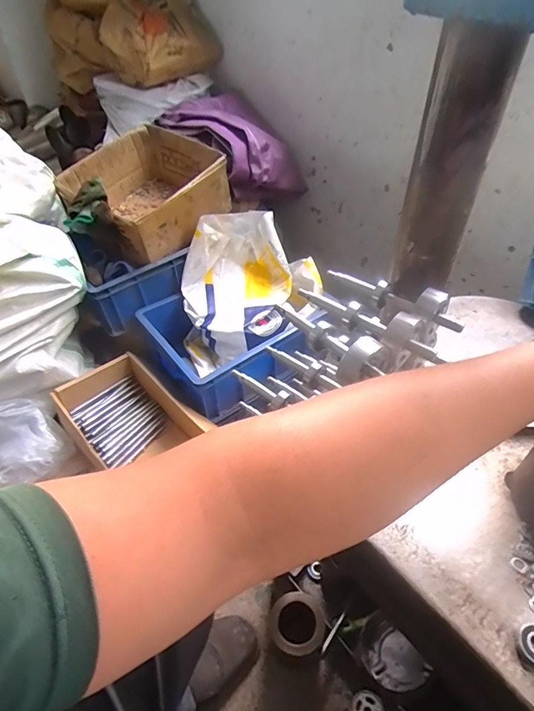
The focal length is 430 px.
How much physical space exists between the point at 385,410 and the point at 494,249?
91.4 centimetres

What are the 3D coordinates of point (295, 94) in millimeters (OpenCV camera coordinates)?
(79, -737, 1214)

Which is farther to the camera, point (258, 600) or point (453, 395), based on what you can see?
point (258, 600)

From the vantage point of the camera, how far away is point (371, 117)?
1105mm

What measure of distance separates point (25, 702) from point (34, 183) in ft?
3.265

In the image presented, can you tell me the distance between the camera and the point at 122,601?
19.3 cm

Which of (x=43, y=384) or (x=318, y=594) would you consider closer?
(x=318, y=594)

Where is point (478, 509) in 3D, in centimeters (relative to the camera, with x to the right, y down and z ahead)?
(24.4, 17.8, 49.7)

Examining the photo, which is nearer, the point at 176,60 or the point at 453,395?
the point at 453,395

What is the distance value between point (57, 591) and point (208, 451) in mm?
90

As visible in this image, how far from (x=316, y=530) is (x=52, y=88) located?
2014 mm

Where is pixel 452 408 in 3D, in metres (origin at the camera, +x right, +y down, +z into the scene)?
(0.116, 0.034, 0.270)

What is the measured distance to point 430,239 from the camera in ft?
1.384

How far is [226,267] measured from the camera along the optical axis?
108.8 centimetres

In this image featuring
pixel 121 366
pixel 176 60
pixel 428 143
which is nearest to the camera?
pixel 428 143

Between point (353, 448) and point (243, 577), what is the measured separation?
9.3cm

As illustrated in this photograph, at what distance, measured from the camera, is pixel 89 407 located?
0.976 m

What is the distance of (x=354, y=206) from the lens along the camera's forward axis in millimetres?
1266

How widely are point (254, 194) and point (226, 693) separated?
1.126 metres

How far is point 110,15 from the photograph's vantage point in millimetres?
1202

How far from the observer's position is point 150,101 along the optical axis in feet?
4.134

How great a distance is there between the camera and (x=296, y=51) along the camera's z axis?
1.159 m

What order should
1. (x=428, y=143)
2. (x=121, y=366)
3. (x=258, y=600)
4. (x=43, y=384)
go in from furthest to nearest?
1. (x=121, y=366)
2. (x=43, y=384)
3. (x=258, y=600)
4. (x=428, y=143)
